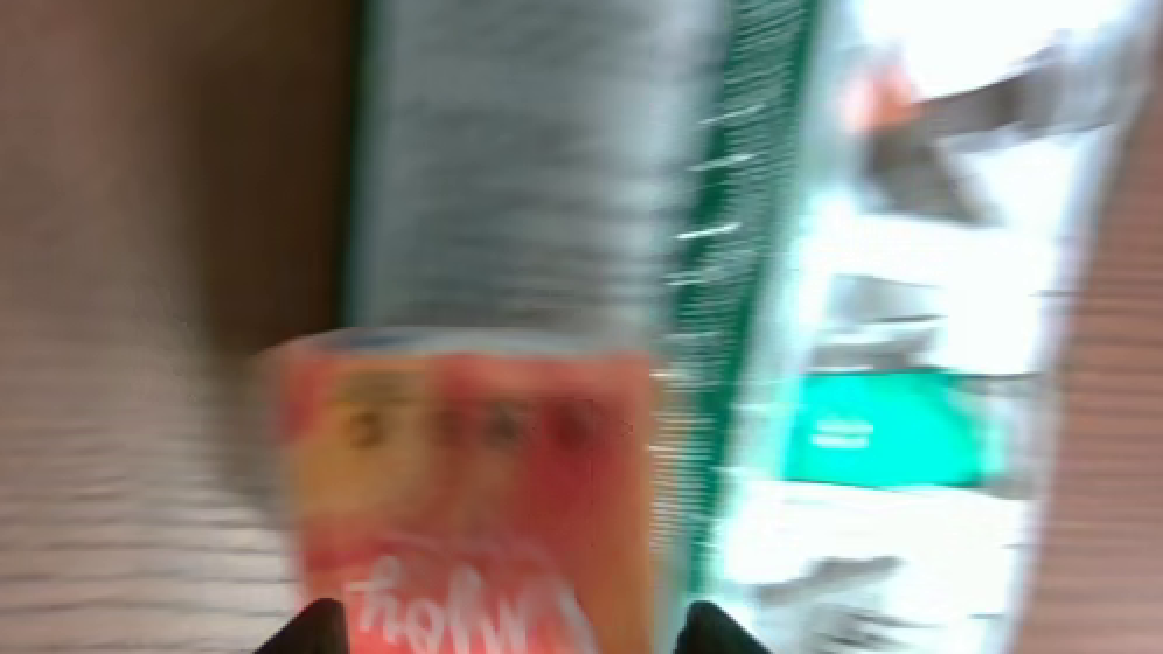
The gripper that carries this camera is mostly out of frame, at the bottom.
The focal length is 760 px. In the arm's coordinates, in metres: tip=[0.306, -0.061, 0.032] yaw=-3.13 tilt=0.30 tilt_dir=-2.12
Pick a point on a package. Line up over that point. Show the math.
Package: at (465, 433)
Going straight down, the gripper lands at: (493, 635)
Gap right in the picture ≈ -0.004 m
Gap up in the picture ≈ 0.027 m
Picture right, in the arm's axes = (cos(yaw), sin(yaw)) = (cos(-3.13), sin(-3.13)) = (-1.000, -0.012)
Picture up, in the arm's axes = (-sin(yaw), cos(yaw)) = (0.012, -1.000)
Move = gap right × picture right + gap up × picture up = -0.004 × (-1.000, -0.012) + 0.027 × (0.012, -1.000) = (0.004, -0.027) m
Goal = tip + move = (0.306, -0.061) + (0.004, -0.027) = (0.310, -0.088) m
Distance to move = √(0.004² + (-0.027)²) = 0.027 m
Lined up already (within 0.02 m)? 0.027 ≥ 0.02, so no
